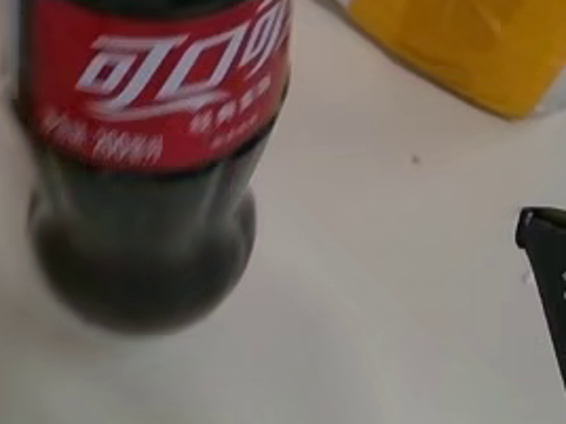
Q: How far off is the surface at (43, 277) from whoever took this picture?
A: 209 millimeters.
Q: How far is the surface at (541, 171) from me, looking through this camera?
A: 257 millimeters.
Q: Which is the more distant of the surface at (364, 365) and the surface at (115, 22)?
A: The surface at (364, 365).
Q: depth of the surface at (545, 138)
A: 264 millimeters.
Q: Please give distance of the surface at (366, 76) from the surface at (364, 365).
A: 99 millimeters.
